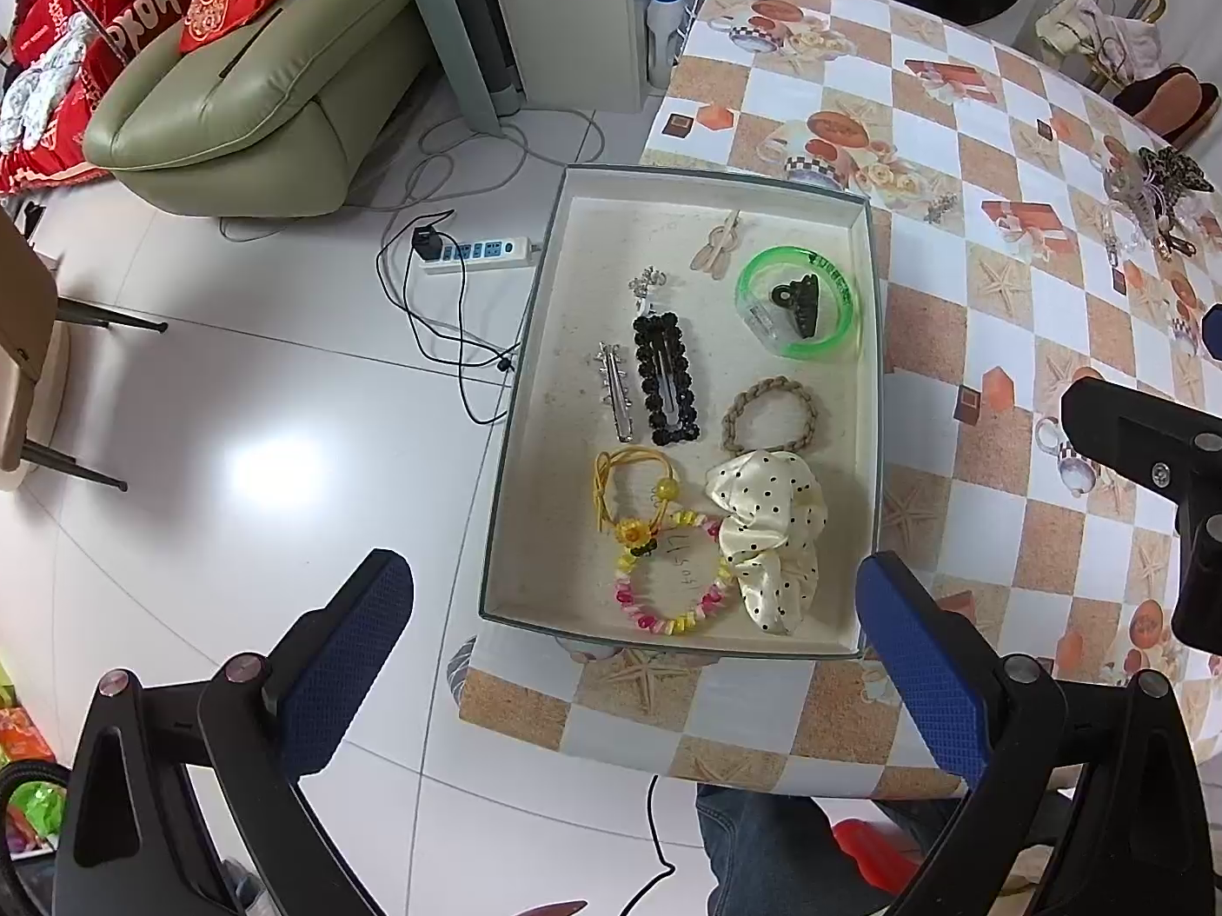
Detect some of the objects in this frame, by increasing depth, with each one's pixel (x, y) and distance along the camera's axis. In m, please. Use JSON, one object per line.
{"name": "polka dot scrunchie", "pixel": [774, 507], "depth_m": 0.241}
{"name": "colorful beaded bracelet", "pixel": [712, 598], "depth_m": 0.282}
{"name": "yellow hair tie", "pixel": [634, 534], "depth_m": 0.284}
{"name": "shallow white box", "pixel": [548, 568], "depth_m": 0.297}
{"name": "black beaded hair clip", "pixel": [666, 381], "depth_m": 0.315}
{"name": "small black claw clip", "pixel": [800, 297], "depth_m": 0.318}
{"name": "silver hair clip", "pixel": [615, 396], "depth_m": 0.321}
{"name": "green plastic bracelet", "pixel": [826, 271], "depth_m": 0.333}
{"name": "white power strip", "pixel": [511, 251], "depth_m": 0.980}

